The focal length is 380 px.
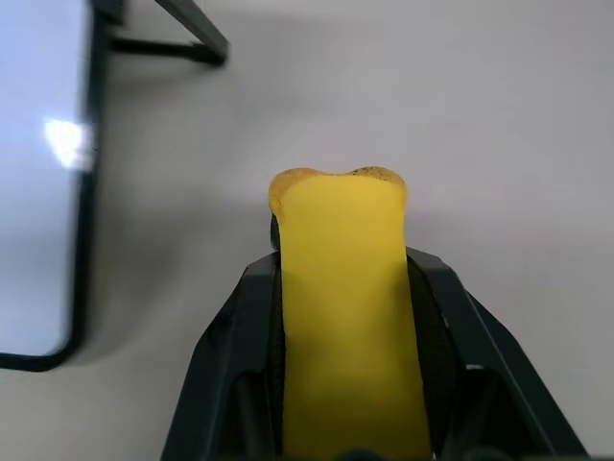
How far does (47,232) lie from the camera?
4.12 inches

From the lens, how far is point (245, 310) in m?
0.070

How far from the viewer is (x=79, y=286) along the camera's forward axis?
10.4 centimetres

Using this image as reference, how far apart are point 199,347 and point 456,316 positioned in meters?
0.046

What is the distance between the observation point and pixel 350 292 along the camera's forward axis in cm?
8.1

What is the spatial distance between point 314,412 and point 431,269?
3.8 cm

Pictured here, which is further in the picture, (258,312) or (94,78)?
(94,78)

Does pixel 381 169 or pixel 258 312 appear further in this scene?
pixel 381 169

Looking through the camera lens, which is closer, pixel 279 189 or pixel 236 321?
pixel 236 321

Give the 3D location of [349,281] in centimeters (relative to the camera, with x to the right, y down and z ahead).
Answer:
(1.0, 1.1, 8.2)

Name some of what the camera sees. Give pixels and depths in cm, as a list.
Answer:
- eraser [342,287]: 8.1 cm

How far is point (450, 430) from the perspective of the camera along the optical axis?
0.209 ft

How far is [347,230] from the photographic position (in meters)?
0.086

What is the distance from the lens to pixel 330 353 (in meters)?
0.076

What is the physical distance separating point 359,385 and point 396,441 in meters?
0.012

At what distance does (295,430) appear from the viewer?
71 mm

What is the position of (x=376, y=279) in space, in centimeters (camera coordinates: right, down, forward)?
(1.6, 1.1, 8.3)

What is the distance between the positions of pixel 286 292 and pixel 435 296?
0.030m
